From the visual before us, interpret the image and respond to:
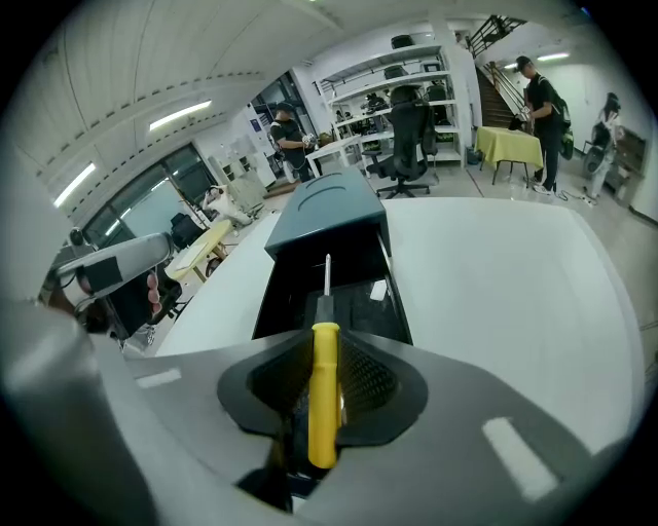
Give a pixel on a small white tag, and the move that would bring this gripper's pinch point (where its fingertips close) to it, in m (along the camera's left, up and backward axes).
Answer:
[379, 292], offset (-0.063, 0.014, -0.059)

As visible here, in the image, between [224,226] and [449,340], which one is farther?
[224,226]

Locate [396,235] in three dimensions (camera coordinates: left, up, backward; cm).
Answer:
(-9.9, 3.2, -21.6)

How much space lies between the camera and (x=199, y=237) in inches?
42.44

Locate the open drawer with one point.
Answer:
(332, 299)

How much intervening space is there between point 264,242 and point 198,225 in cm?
404.6

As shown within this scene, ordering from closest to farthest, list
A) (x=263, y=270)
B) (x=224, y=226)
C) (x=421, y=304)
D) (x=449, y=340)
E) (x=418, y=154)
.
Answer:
(x=449, y=340)
(x=421, y=304)
(x=263, y=270)
(x=224, y=226)
(x=418, y=154)

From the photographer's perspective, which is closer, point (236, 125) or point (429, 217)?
point (429, 217)

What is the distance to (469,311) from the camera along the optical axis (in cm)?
11.3

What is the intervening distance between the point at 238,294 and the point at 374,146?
3.559m

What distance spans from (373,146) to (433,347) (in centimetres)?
360.1

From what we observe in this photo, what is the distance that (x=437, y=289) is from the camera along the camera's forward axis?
0.467 feet

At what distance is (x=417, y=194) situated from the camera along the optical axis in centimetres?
162.2

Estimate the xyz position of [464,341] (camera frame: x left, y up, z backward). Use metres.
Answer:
(-0.118, -0.074, -0.100)

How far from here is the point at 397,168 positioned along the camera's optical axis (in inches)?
48.10

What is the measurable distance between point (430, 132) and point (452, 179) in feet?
2.417

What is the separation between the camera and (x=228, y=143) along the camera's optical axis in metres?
3.346

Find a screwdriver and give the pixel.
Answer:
(325,386)

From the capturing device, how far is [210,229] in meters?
1.114

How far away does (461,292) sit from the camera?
0.129m
